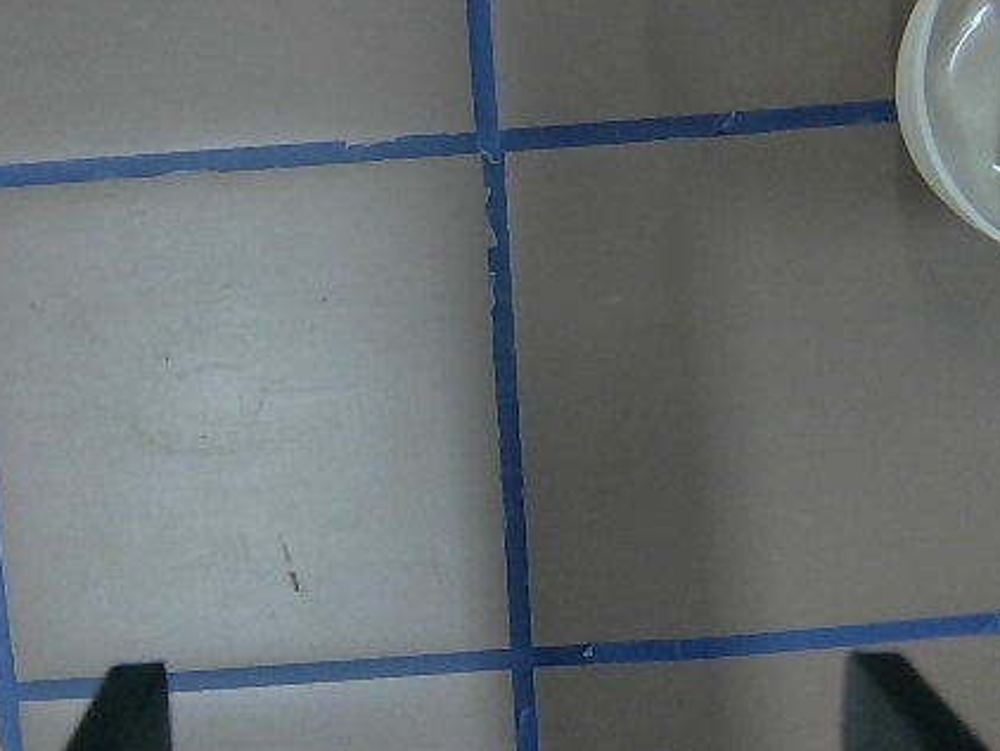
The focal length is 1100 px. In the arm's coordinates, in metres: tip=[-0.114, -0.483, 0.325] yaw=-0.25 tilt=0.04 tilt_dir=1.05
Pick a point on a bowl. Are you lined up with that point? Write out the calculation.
Bowl: at (977, 176)
Where the gripper would land: (441, 357)
Offset right in the image ≈ 0.236 m
Offset up in the image ≈ 0.076 m
Image right, in the arm's axes = (cos(yaw), sin(yaw)) = (cos(-0.25), sin(-0.25)) = (0.969, -0.247)
Image up, in the arm's axes = (-sin(yaw), cos(yaw)) = (0.247, 0.969)
Move = offset right × image right + offset up × image up = 0.236 × (0.969, -0.247) + 0.076 × (0.247, 0.969) = (0.247, 0.015) m
New position = tip + move = (-0.114, -0.483) + (0.247, 0.015) = (0.133, -0.468) m
Distance to move = √(0.247² + 0.015²) = 0.247 m
Lined up (within 0.02 m)? 0.247 ≥ 0.02, so no
